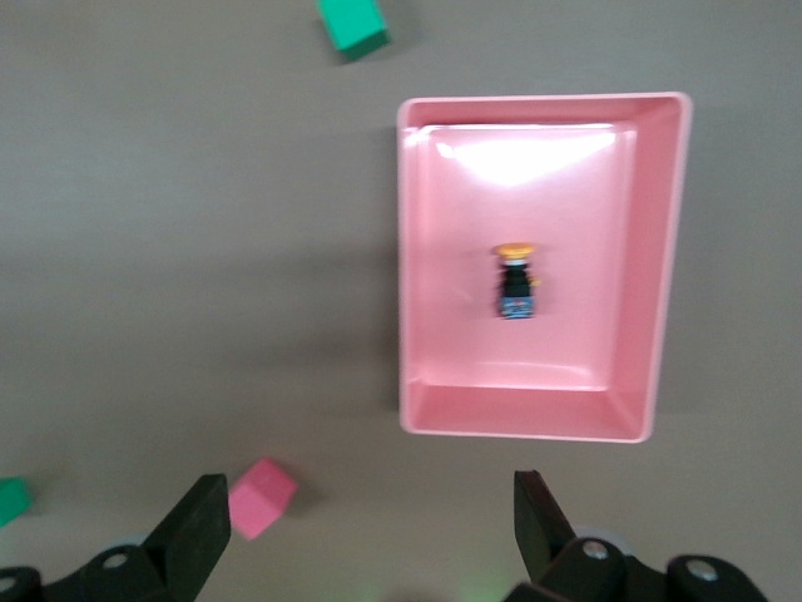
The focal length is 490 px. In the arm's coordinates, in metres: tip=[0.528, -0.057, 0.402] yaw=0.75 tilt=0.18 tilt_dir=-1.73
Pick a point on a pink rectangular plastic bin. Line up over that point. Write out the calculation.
Pink rectangular plastic bin: pixel (574, 176)
Going straight down, the gripper lands at: (441, 275)
Gap right in the image ≈ 0.141 m
Gap up in the image ≈ 0.109 m
Image right, in the arm's axes = (cos(yaw), sin(yaw)) = (cos(0.75), sin(0.75)) = (0.732, 0.682)
Image up, in the arm's axes = (-sin(yaw), cos(yaw)) = (-0.682, 0.732)
Move = gap right · image right + gap up · image up = 0.141 · (0.732, 0.682) + 0.109 · (-0.682, 0.732) = (0.029, 0.176) m
Goal = tip + move = (0.528, -0.057) + (0.029, 0.176) = (0.557, 0.119) m
Length of the move = √(0.029² + 0.176²) = 0.178 m
Lined up before moving (within 0.02 m)? 0.178 ≥ 0.02, so no
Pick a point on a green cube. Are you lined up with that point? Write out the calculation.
Green cube: pixel (355, 21)
Going straight down, the gripper lands at: (441, 275)
Gap right in the image ≈ -0.079 m
Gap up in the image ≈ 0.253 m
Image right, in the arm's axes = (cos(yaw), sin(yaw)) = (cos(0.75), sin(0.75)) = (0.732, 0.682)
Image up, in the arm's axes = (-sin(yaw), cos(yaw)) = (-0.682, 0.732)
Move = gap right · image right + gap up · image up = -0.079 · (0.732, 0.682) + 0.253 · (-0.682, 0.732) = (-0.230, 0.131) m
Goal = tip + move = (0.528, -0.057) + (-0.230, 0.131) = (0.298, 0.074) m
Length of the move = √((-0.230)² + 0.131²) = 0.265 m
Lined up (within 0.02 m)? 0.265 ≥ 0.02, so no
